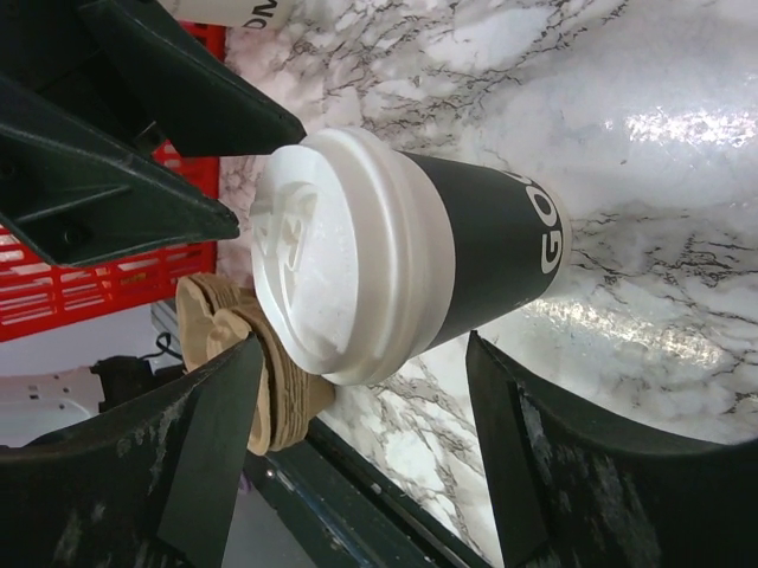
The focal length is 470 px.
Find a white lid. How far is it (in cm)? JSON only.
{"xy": [353, 255], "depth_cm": 13.1}
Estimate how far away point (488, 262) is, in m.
0.161
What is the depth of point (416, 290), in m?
0.134
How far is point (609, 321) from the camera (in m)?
0.204
